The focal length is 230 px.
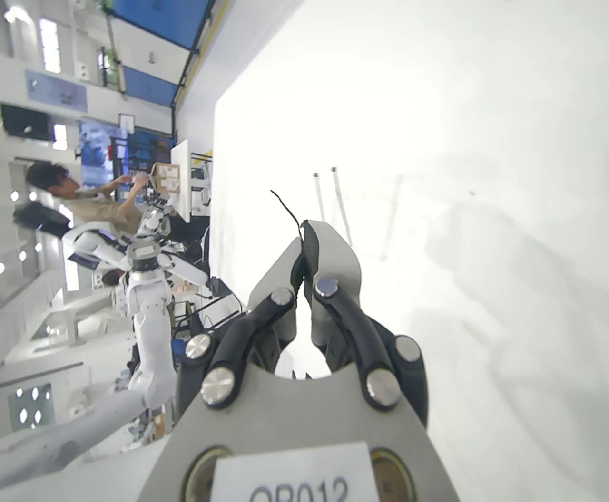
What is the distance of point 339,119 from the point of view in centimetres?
28.1

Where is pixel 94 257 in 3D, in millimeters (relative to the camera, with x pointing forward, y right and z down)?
(1575, -1580, 129)

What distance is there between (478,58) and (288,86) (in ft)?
0.946

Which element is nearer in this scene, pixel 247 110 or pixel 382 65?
pixel 382 65

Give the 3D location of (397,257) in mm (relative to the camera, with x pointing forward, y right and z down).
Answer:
(225, 96, 18)

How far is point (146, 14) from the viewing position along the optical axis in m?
2.542

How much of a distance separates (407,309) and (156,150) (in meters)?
4.889

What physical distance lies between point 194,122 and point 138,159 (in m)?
1.235

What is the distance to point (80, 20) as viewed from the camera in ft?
10.985

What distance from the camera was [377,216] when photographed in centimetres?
24.3

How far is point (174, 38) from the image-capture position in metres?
2.888

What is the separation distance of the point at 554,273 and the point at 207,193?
294.1 cm

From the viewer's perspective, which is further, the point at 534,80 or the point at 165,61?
the point at 165,61

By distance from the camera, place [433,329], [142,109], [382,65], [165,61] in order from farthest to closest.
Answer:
[142,109], [165,61], [382,65], [433,329]

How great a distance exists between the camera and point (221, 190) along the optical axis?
2.236 ft

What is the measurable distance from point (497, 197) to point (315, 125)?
24.6 cm

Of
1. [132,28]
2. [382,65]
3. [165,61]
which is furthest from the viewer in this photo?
[165,61]

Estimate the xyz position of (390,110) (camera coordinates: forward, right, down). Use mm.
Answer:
(226, 88, -136)

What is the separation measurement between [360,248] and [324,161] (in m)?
0.137

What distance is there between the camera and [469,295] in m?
0.177

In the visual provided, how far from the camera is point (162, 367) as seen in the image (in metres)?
0.675

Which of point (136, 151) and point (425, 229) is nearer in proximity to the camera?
point (425, 229)

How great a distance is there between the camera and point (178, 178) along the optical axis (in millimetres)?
1772
